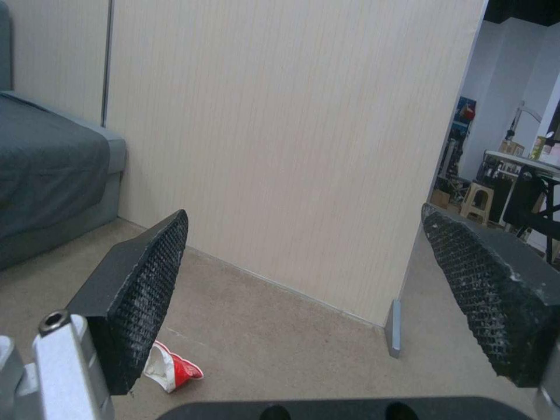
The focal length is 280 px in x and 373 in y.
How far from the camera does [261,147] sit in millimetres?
1074

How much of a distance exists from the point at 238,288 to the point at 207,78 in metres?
0.611

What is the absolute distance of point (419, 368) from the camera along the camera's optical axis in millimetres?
1042

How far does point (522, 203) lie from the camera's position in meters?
2.088

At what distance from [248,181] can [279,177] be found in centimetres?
12.8

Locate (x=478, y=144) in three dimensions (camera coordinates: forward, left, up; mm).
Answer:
(5411, -3840, 977)

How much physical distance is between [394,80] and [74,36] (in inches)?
47.82

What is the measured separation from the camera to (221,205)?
1.188 metres

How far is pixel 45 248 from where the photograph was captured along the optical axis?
936 millimetres

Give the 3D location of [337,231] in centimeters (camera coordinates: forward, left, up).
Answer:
(110.1, -22.6, -5.6)

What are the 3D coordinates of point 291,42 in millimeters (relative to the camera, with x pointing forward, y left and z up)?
(937, -43, 423)

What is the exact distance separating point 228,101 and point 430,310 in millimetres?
1297

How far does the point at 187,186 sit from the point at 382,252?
817mm

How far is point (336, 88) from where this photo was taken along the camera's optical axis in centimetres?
94.9

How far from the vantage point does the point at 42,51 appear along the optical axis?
1169mm

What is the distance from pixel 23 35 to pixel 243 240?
110.8cm

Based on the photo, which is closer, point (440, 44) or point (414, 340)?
point (440, 44)

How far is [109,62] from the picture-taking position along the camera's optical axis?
1123 millimetres

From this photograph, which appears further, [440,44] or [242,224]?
[242,224]

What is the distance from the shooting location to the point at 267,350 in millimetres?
880

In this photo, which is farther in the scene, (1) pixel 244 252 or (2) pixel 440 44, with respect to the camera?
(1) pixel 244 252
